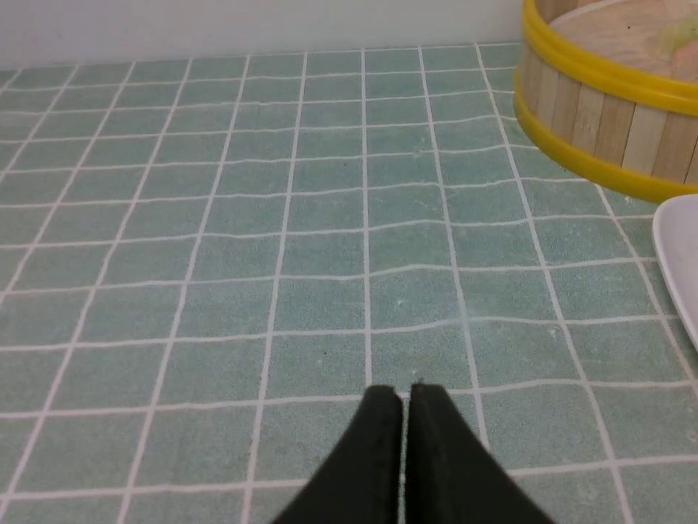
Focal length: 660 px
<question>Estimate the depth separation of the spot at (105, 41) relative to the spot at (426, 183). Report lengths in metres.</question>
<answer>0.154 metres.</answer>
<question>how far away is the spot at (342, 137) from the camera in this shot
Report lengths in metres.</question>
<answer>0.457 metres.</answer>
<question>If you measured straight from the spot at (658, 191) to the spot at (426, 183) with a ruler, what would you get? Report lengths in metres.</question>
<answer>0.136 metres.</answer>
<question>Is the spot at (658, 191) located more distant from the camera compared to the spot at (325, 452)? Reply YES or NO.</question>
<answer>YES.</answer>
